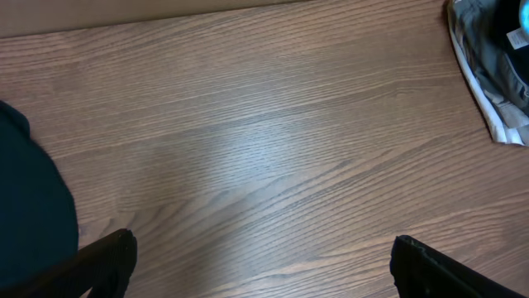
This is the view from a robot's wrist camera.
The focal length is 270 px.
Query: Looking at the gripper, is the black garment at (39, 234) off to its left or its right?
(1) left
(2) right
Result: (1) left
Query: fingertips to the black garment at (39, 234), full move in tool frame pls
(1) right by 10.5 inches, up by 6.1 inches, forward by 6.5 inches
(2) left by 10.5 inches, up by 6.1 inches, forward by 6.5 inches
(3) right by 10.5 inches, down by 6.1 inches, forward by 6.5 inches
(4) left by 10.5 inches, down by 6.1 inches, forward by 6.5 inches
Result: (4) left by 10.5 inches, down by 6.1 inches, forward by 6.5 inches
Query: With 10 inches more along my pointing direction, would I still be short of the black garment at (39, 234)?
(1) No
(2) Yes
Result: (1) No
